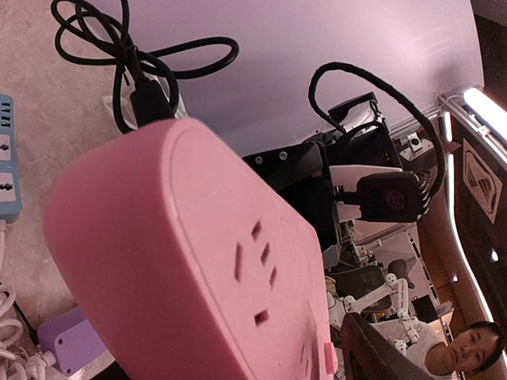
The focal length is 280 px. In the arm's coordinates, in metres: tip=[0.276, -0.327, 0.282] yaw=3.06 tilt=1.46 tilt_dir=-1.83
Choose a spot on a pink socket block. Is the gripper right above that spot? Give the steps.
Pink socket block: at (191, 267)
Spot straight below the gripper: (46, 358)
Offset right in the image: about -0.062 m, ignoring height (the point only appears right of the landing spot because of the viewpoint)
Offset up in the image: about -0.022 m, ignoring height (the point only appears above the landing spot because of the viewpoint)
Image right, in the arm's axes = (cos(yaw), sin(yaw)) = (cos(3.06), sin(3.06)) = (-0.997, 0.082)
Image up, in the arm's axes = (-sin(yaw), cos(yaw)) = (-0.082, -0.997)
Move = offset right * image right + offset up * image up = -0.062 * (-0.997, 0.082) + (-0.022) * (-0.082, -0.997) = (0.064, 0.017) m
Target = tip + move = (0.276, -0.327) + (0.064, 0.017) = (0.340, -0.310) m
Length of the move = sqrt(0.064^2 + 0.017^2) = 0.066 m
Lined up (within 0.02 m)? 0.066 >= 0.02, so no
